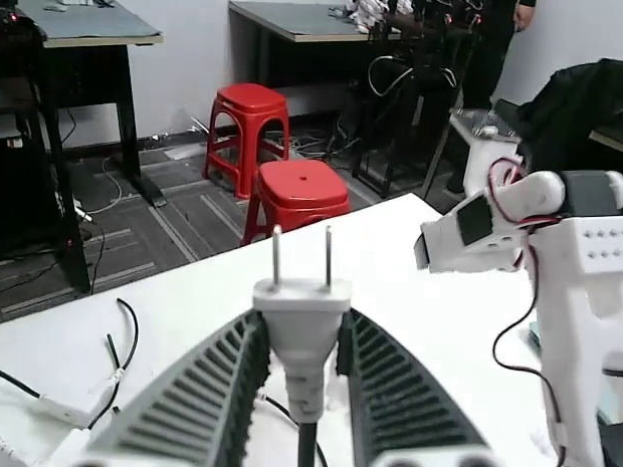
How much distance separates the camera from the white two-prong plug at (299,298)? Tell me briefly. The camera is 0.4ft from the white two-prong plug at (299,298).
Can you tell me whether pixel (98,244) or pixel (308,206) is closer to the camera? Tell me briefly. Pixel (308,206), by the look of it.
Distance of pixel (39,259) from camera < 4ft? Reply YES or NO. NO
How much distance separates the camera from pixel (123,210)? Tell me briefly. Maybe 6.0ft.
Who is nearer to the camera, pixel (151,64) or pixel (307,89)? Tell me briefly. I'd say pixel (151,64).
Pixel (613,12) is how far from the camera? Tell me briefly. I'd say 5.9ft.
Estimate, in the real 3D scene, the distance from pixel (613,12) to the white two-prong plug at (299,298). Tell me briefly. I get 7.5ft.
